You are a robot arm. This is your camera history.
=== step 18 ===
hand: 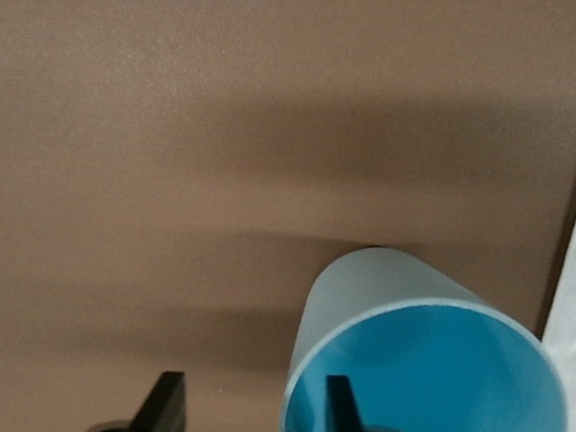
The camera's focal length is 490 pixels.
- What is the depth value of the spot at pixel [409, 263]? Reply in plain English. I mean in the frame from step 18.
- Looks like 17.6 cm.
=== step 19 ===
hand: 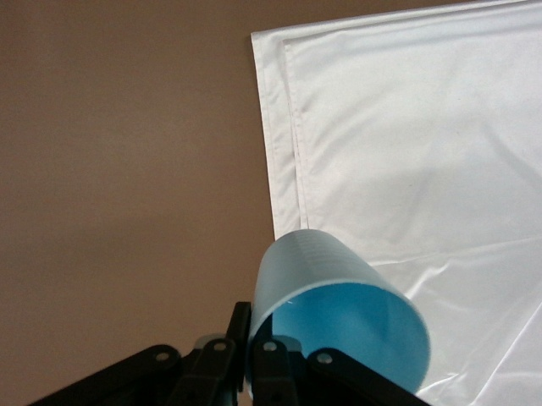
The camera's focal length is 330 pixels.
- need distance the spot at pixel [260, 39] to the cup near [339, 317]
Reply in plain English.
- The distance is about 39.9 cm.
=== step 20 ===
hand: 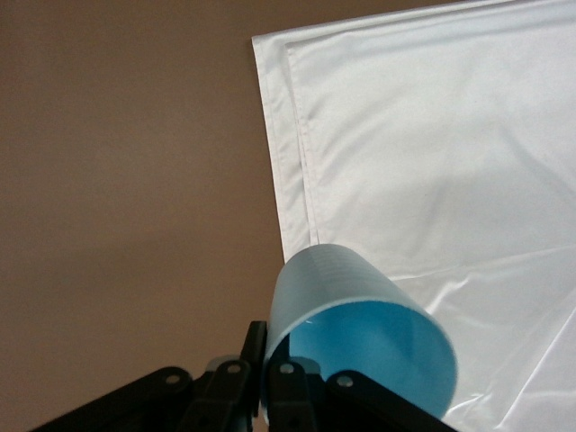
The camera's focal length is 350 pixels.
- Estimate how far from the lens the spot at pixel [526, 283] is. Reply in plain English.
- Close to 52.9 cm.
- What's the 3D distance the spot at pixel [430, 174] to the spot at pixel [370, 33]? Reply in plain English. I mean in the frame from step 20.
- The distance is about 20.7 cm.
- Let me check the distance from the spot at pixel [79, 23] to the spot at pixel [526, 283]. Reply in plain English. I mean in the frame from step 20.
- My estimate is 73.3 cm.
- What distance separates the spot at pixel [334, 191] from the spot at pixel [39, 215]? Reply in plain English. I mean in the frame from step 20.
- 43.0 cm
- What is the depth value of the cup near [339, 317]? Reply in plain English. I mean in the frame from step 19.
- It's roughly 19.8 cm from the lens.
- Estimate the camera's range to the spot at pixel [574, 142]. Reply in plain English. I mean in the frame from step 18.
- 19.4 cm from the camera.
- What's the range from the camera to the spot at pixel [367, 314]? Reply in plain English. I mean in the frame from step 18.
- The spot at pixel [367, 314] sits about 12.3 cm away.
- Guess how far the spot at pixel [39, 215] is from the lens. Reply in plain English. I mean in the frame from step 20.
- It's about 50.3 cm away.
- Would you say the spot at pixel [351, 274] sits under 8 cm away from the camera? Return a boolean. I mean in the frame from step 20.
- False
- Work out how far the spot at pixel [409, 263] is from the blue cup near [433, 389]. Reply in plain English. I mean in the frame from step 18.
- ~5.4 cm
